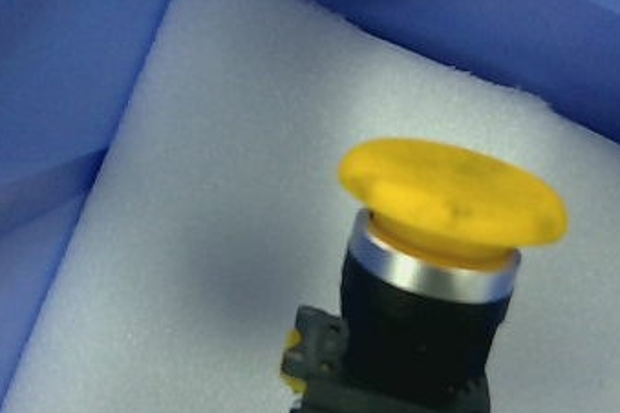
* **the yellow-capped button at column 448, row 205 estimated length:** 4.0 centimetres.
